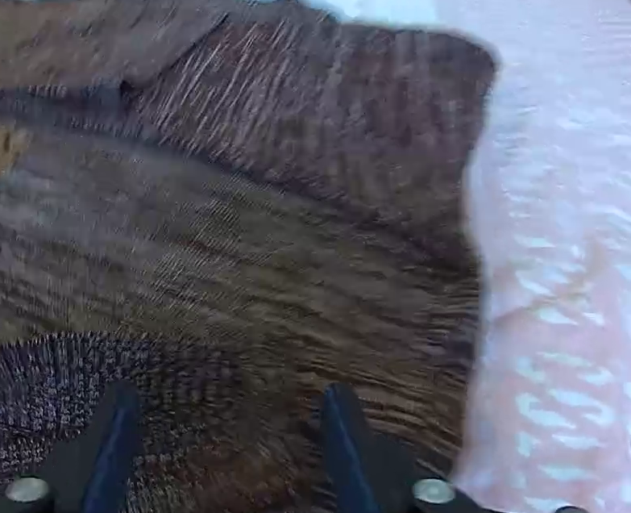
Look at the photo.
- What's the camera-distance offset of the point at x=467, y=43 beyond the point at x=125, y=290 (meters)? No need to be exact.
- About 0.12m
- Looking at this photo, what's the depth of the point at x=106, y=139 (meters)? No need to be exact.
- About 0.20m
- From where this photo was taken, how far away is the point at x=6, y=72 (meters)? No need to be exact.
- About 0.24m
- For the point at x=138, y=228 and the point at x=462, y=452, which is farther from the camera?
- The point at x=138, y=228
